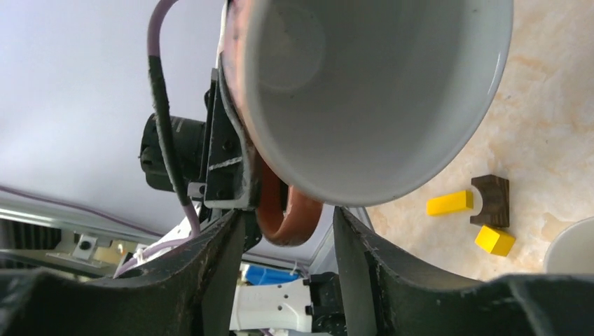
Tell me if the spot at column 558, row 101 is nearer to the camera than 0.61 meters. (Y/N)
Y
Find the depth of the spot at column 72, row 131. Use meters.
It's 0.605 meters away.
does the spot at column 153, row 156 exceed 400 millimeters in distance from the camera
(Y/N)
N
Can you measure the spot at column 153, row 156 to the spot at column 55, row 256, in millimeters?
595 millimeters or so.
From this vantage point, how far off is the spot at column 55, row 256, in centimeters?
It's 64.7 centimeters away.
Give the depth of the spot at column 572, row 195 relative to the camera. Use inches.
Estimated at 11.9 inches.
